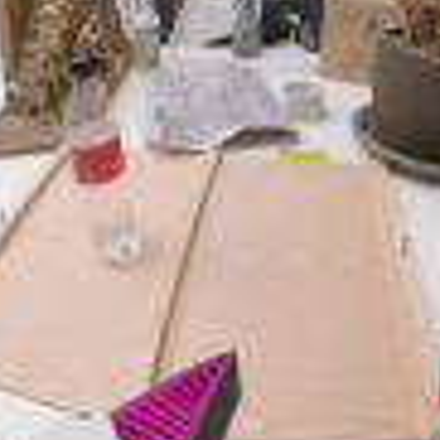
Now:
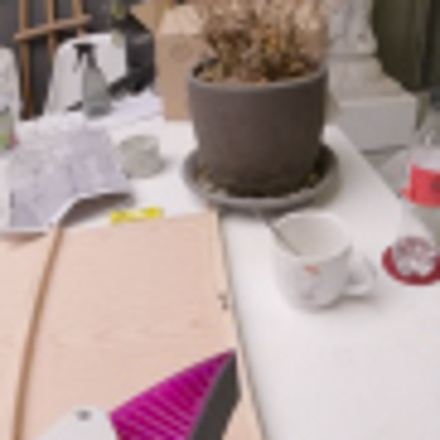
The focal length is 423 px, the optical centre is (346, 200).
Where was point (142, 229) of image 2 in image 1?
[309, 168]
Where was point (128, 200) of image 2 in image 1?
[293, 139]
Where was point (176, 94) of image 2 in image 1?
[337, 53]
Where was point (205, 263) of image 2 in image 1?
[375, 211]
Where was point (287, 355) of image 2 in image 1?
out of view
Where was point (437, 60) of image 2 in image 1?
out of view
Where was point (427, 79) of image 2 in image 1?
out of view
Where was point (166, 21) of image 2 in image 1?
out of view
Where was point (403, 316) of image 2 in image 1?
out of view
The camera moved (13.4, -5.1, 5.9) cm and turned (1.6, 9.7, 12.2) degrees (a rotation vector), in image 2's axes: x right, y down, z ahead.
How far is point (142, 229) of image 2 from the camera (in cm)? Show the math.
Match in image 1: (309, 168)
Lens distortion: too large to triangulate
Depth by eye ≈ 59.0 cm
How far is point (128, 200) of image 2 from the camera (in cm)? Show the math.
Match in image 1: (293, 139)
Lens distortion: too large to triangulate
Depth by eye ≈ 65.8 cm
